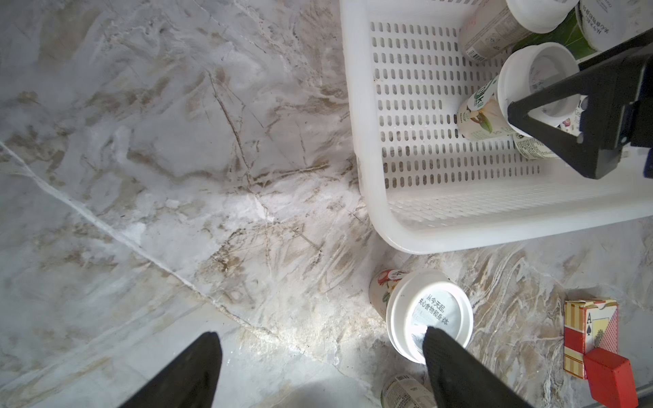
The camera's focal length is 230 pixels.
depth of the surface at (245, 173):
219mm
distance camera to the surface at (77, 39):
190mm
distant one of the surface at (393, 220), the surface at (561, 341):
The surface at (561, 341)
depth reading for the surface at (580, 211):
180mm
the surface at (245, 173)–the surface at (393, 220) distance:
147mm
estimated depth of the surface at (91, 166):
192mm
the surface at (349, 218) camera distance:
243mm
